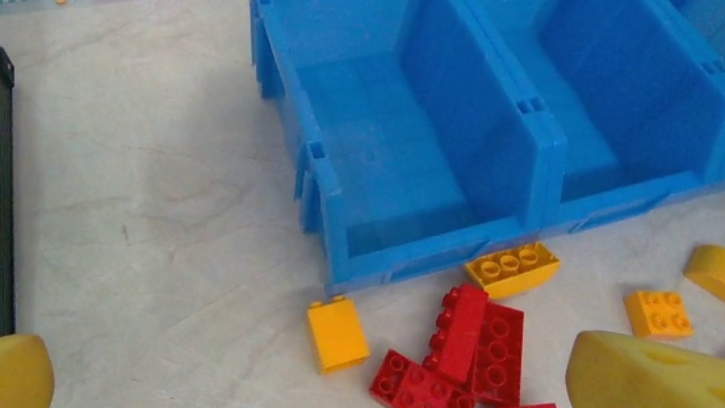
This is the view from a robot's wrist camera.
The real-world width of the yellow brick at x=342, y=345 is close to 1.2 inches.
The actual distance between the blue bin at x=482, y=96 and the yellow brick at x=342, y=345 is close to 7.9 inches.
